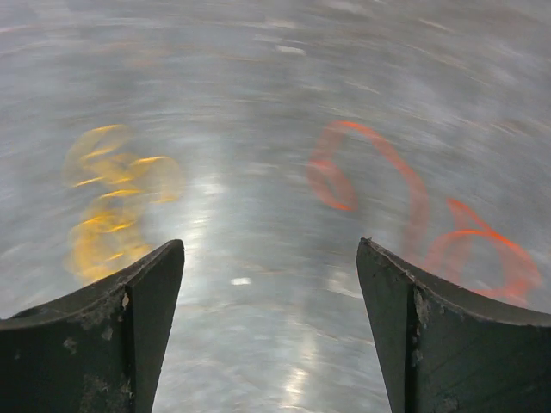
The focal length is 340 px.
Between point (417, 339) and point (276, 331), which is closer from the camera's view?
point (417, 339)

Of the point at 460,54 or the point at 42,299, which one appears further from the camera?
the point at 42,299

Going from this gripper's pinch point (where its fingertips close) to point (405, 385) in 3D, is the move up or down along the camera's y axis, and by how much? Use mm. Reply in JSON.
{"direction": "down", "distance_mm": 34}

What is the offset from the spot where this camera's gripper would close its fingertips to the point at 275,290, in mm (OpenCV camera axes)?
(3, 53, 136)

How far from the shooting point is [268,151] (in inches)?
11.26

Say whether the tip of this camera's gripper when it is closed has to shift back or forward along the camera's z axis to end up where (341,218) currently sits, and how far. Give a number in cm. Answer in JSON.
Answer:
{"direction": "forward", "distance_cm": 13.0}

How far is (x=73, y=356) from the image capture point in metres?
0.067

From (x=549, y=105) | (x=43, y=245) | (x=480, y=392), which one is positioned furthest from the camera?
(x=43, y=245)

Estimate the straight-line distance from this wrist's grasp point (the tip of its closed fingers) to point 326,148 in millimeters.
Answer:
154

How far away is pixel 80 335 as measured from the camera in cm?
6.9

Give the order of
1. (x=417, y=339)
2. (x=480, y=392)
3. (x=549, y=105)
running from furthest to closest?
1. (x=549, y=105)
2. (x=417, y=339)
3. (x=480, y=392)

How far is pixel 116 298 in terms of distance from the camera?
3.39 inches

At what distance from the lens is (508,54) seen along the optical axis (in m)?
0.263

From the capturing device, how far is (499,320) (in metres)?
0.062

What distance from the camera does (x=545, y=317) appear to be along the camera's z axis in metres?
0.064

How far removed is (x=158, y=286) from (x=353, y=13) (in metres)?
0.269

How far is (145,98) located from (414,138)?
234 millimetres

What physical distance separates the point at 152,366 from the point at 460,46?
0.306m

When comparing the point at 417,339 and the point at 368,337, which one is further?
the point at 368,337

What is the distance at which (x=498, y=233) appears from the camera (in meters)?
0.265

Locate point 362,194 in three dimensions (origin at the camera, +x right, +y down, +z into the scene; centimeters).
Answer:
(7.2, -1.1, 27.7)

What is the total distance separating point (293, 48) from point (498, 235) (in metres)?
0.226

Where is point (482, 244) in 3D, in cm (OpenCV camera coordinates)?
(16.6, 3.0, 26.6)

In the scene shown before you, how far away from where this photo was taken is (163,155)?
0.975 feet

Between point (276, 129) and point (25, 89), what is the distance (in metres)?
0.242

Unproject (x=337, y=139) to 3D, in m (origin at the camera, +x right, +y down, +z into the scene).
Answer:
(0.053, -0.056, 0.279)

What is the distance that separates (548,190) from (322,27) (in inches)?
8.80
